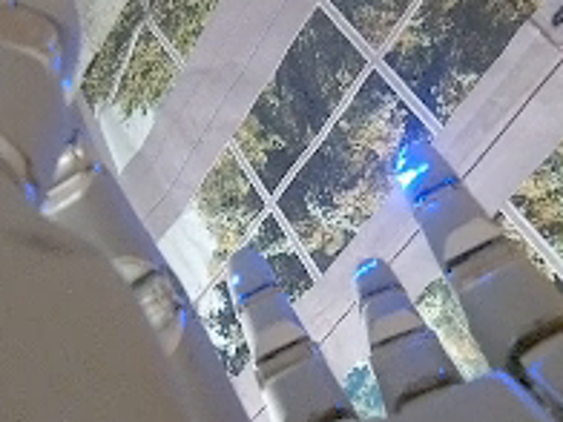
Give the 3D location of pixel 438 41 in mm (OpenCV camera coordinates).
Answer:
(160, -155, 656)

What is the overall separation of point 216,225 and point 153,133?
0.20 metres

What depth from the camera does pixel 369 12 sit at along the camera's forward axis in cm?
72.0

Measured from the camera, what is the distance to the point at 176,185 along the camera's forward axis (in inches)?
35.55

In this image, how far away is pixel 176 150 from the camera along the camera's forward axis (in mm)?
914

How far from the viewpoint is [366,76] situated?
71.0cm

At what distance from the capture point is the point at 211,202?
85.1 centimetres

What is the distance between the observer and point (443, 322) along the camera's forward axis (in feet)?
1.98

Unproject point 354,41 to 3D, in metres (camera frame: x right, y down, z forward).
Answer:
(0.084, -0.171, 0.727)

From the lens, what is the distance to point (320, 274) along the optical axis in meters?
0.71

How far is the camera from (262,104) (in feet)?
2.67

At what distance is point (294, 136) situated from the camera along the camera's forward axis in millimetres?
768

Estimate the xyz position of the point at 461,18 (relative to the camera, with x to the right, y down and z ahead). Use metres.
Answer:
(0.179, -0.172, 0.641)
